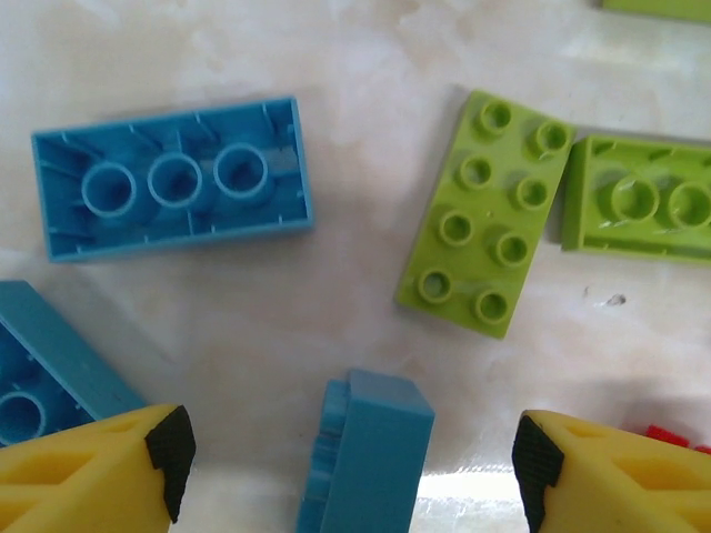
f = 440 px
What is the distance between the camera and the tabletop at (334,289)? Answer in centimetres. 12.7
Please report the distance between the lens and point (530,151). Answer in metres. 0.119
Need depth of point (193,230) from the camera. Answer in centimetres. 11.1
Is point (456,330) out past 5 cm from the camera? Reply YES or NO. YES
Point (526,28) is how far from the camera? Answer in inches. 5.2
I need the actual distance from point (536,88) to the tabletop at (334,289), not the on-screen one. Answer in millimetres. 85
